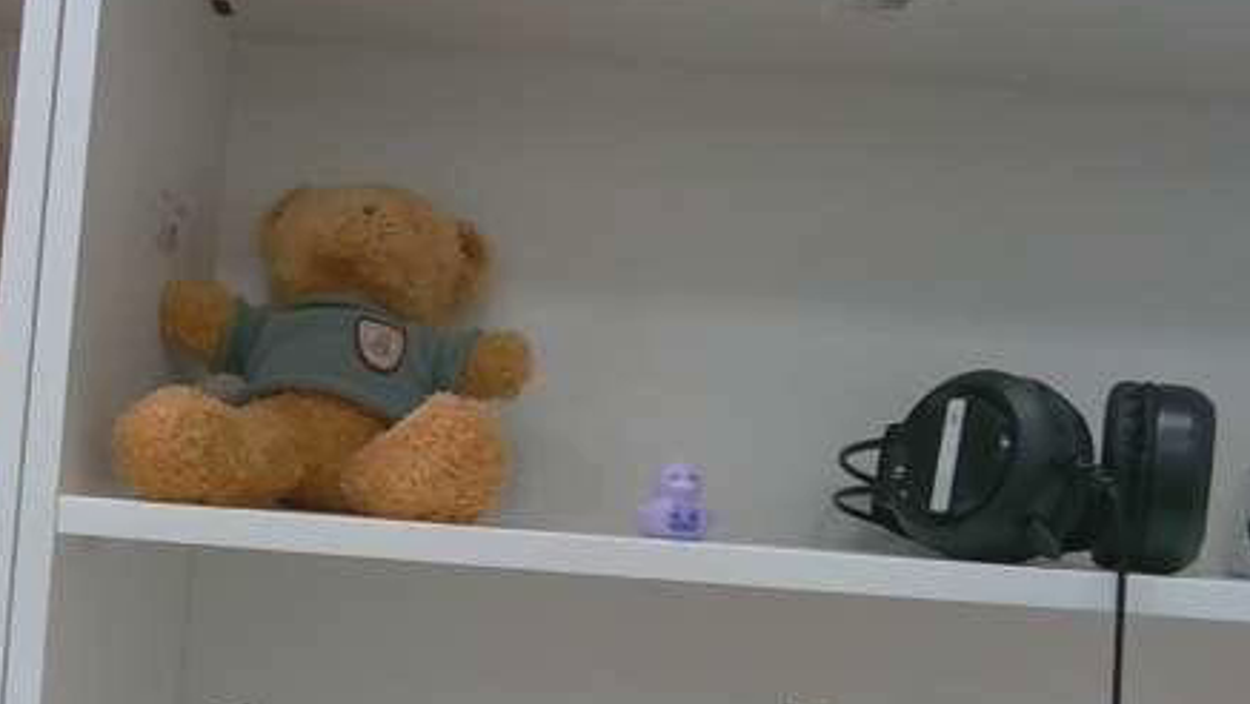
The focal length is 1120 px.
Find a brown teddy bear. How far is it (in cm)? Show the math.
Pixel: (367, 413)
Endpoints: (165, 335), (530, 363)
Span in the image = sqrt((530 - 165)^2 + (363 - 335)^2) = 366 px
Actual span: about 21.9 cm
Depth = focal length * actual span / span in the image = 1120 * 21.9 / 366 = 67.0 cm
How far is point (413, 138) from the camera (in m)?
0.770
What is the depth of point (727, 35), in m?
0.711
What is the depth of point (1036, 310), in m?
0.749
